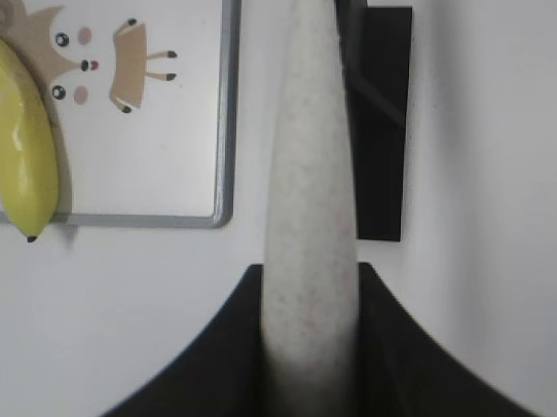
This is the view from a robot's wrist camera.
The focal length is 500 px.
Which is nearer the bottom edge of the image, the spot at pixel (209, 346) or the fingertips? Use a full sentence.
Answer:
The spot at pixel (209, 346) is nearer the bottom of the image than the fingertips.
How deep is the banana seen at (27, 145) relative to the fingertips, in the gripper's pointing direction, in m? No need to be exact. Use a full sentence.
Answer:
Moving straight along its axis, the tool tip reaches the level of the banana seen at (27, 145) after 0.22 m.
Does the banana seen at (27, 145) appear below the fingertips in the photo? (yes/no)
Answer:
No.
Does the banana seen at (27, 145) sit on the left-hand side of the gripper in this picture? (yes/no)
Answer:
yes
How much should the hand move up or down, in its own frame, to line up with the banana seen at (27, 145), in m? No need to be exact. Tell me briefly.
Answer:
It's 0.03 m down in the gripper's frame.
